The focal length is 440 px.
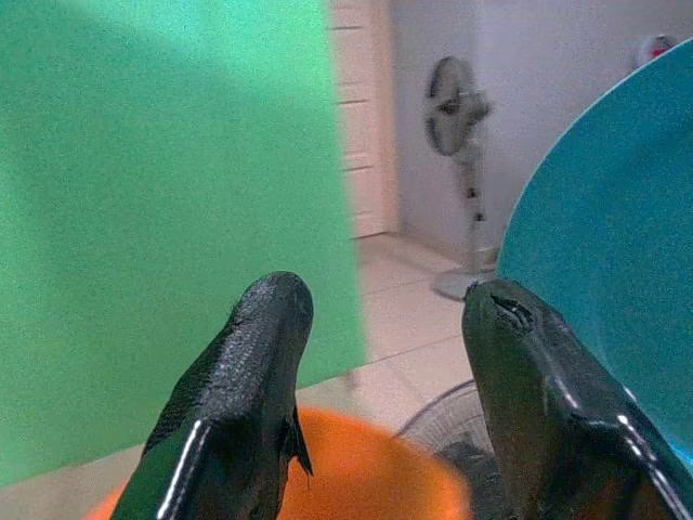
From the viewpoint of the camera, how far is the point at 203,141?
0.332 meters

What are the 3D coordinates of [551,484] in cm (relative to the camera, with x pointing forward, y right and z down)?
(6.4, 2.9, 3.2)

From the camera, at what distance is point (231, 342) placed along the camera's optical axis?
69 millimetres

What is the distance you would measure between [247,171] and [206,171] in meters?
0.031

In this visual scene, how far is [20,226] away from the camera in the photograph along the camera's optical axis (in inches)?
11.96

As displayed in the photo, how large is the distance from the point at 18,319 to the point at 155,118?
0.177 meters

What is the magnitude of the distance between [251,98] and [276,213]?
93mm

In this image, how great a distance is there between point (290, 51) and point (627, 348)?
0.962 feet

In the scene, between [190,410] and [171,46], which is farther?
[171,46]

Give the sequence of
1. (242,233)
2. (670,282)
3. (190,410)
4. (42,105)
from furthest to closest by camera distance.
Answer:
(242,233)
(42,105)
(670,282)
(190,410)

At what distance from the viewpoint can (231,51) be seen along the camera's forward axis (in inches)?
12.54

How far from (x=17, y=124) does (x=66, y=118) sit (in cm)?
2.8

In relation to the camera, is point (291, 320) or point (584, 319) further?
point (584, 319)

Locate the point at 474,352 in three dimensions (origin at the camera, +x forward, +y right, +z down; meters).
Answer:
(0.094, 0.026, 0.019)

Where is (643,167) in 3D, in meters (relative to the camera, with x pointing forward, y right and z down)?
(0.188, 0.125, -0.040)

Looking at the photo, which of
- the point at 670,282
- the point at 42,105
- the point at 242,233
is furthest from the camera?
the point at 242,233

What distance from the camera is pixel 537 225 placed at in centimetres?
20.3

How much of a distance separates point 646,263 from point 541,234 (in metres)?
0.044

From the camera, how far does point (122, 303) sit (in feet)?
1.136

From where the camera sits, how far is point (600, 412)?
59 mm

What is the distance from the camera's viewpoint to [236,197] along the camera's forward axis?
0.355 m

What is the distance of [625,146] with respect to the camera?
189 millimetres

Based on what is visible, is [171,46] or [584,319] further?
[171,46]
